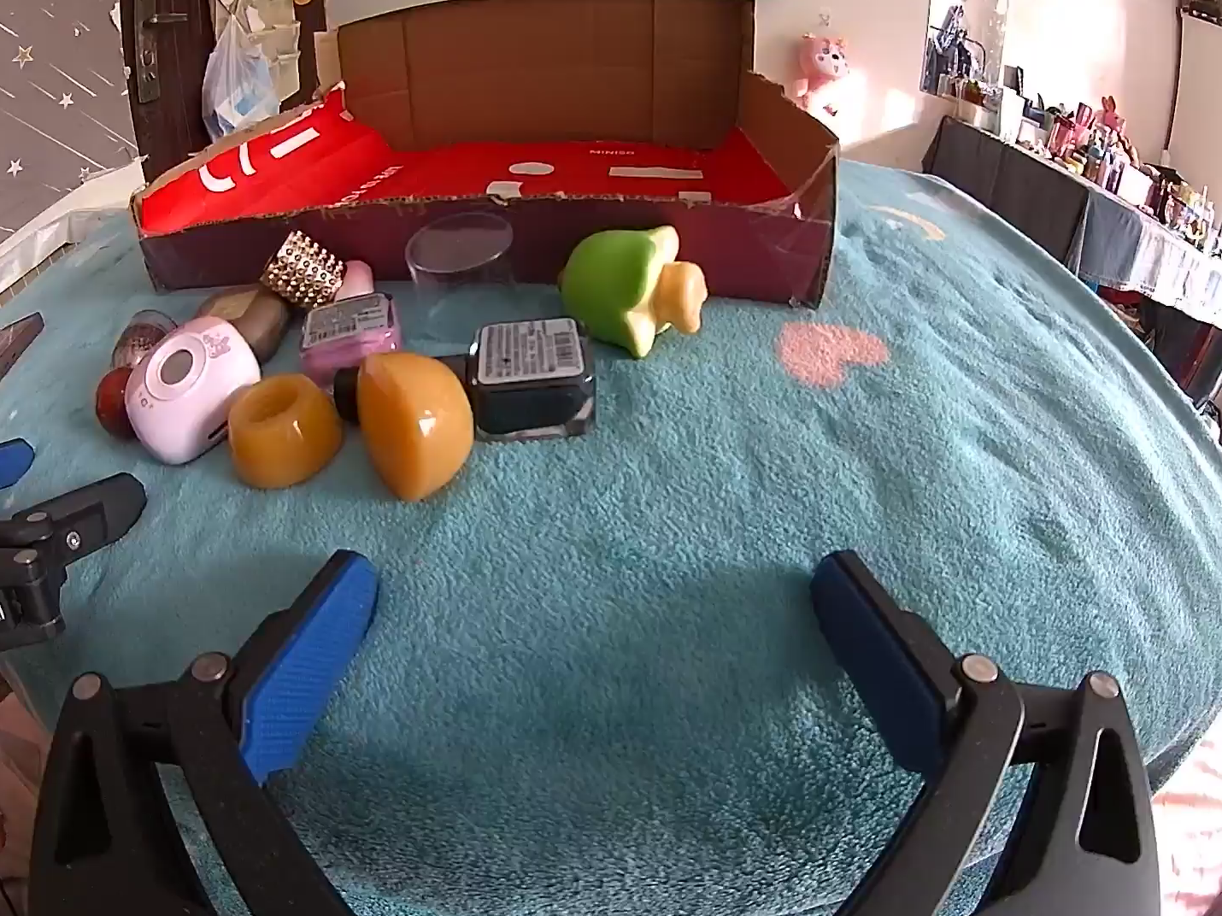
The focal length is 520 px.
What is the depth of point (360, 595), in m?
0.096
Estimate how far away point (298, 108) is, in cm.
32.6
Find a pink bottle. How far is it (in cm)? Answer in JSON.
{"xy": [348, 330], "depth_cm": 15.4}
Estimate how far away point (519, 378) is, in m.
0.136
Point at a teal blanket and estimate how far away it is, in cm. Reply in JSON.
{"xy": [595, 707], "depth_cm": 8.8}
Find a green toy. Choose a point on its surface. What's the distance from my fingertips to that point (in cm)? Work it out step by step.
Where the fingertips would meet: at (598, 553), depth ≈ 12.9 cm
Green toy: at (624, 284), depth ≈ 16.2 cm
Forward = object depth − fingertip depth = 16.2 − 12.9 = 3.3 cm
Right of the fingertips ≈ 0.8 cm
Down from the fingertips ≈ -7.6 cm
Straight-line distance = √(forward² + right² + down²) = √(3.3² + 0.8² + (-7.6)²) = 8.3 cm
